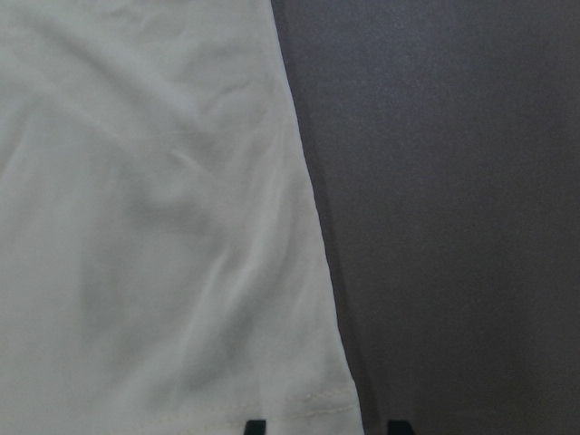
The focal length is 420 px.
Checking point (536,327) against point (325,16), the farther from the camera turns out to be point (325,16).
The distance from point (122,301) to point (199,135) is 0.079 meters.
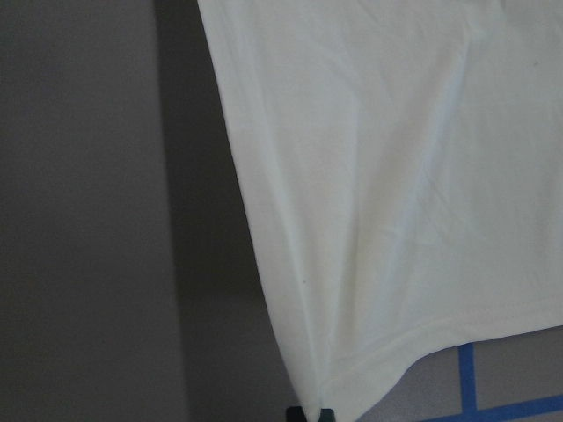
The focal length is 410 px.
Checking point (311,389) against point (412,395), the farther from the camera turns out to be point (412,395).
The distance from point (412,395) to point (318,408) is 0.116 meters.
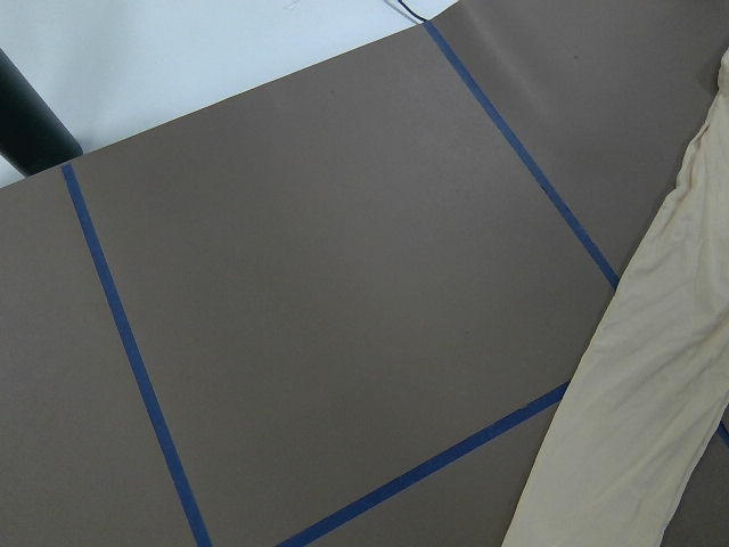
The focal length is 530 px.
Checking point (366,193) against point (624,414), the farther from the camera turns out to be point (366,193).
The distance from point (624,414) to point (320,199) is 0.321 meters.
